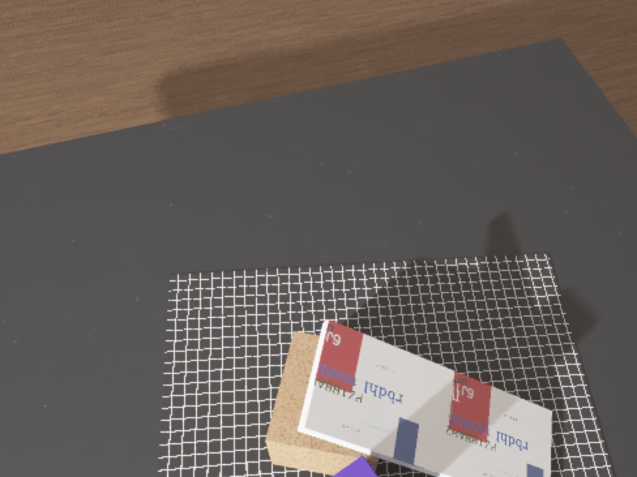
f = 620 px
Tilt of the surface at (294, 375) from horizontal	0°
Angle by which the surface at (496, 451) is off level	26°
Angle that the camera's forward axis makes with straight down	34°
